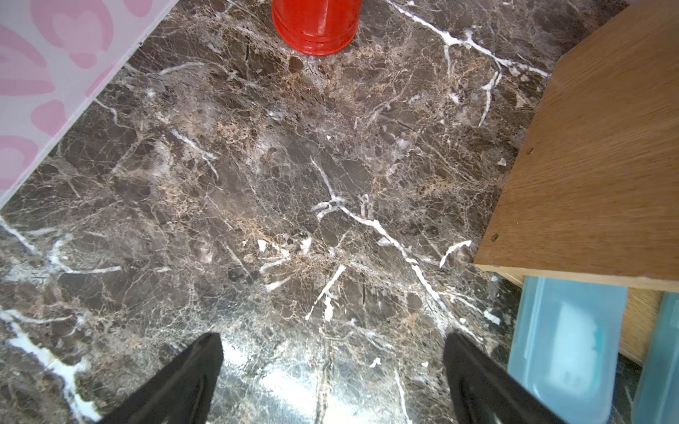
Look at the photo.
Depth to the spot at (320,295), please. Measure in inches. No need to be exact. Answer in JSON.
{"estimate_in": 9}
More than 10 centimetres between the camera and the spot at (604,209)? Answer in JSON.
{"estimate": true}
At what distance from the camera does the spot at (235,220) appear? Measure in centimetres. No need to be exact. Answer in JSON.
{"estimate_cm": 22}
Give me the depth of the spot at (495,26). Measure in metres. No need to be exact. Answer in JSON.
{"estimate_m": 0.28}
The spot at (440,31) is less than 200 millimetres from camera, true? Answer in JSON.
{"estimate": false}
